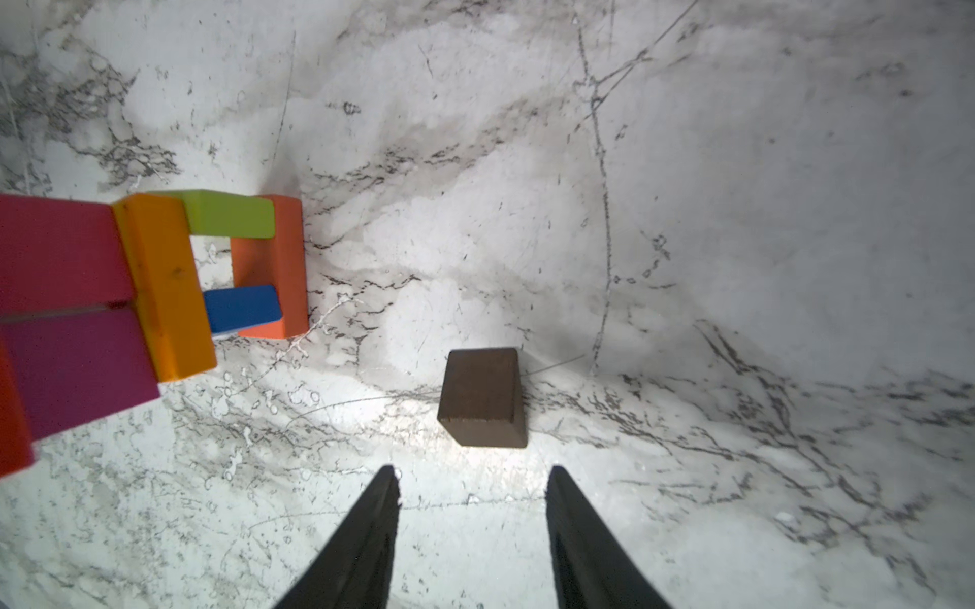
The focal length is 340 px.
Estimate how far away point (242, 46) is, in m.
0.162
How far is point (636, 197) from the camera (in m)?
0.116
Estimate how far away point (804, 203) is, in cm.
10.2
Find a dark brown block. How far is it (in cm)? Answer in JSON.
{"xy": [482, 411], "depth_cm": 11.9}
